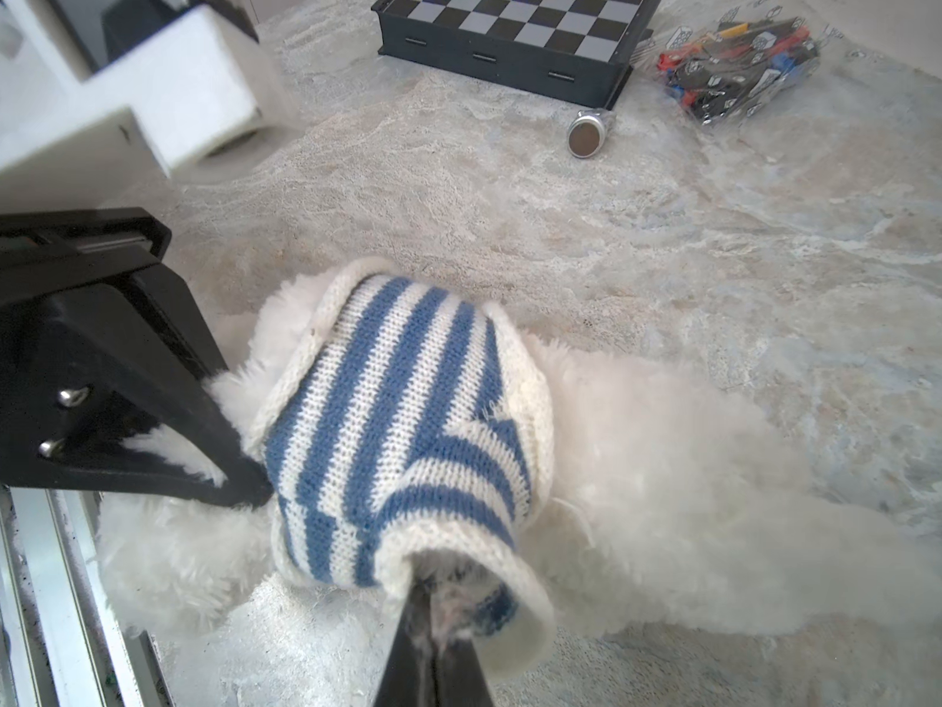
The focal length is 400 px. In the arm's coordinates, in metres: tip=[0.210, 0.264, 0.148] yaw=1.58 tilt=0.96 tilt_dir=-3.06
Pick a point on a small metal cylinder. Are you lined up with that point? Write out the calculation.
Small metal cylinder: at (588, 131)
Going straight down, the gripper lands at: (442, 607)
Gap right in the picture ≈ 0.126 m
Gap up in the picture ≈ 0.311 m
Picture right, in the arm's axes = (cos(yaw), sin(yaw)) = (cos(1.58), sin(1.58)) = (-0.009, 1.000)
Picture up, in the arm's axes = (-sin(yaw), cos(yaw)) = (-1.000, -0.009)
Move = gap right × picture right + gap up × picture up = 0.126 × (-0.009, 1.000) + 0.311 × (-1.000, -0.009) = (-0.312, 0.123) m
Goal = tip + move = (0.210, 0.264) + (-0.312, 0.123) = (-0.102, 0.387) m
Length of the move = √((-0.312)² + 0.123²) = 0.335 m
Lined up (within 0.02 m)? 0.335 ≥ 0.02, so no
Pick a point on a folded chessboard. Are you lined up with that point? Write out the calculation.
Folded chessboard: at (508, 30)
Going straight down, the gripper lands at: (442, 607)
Gap right in the picture ≈ 0.073 m
Gap up in the picture ≈ 0.425 m
Picture right, in the arm's axes = (cos(yaw), sin(yaw)) = (cos(1.58), sin(1.58)) = (-0.009, 1.000)
Picture up, in the arm's axes = (-sin(yaw), cos(yaw)) = (-1.000, -0.009)
Move = gap right × picture right + gap up × picture up = 0.073 × (-0.009, 1.000) + 0.425 × (-1.000, -0.009) = (-0.426, 0.069) m
Goal = tip + move = (0.210, 0.264) + (-0.426, 0.069) = (-0.216, 0.333) m
Length of the move = √((-0.426)² + 0.069²) = 0.432 m
Lined up (within 0.02 m)? 0.432 ≥ 0.02, so no
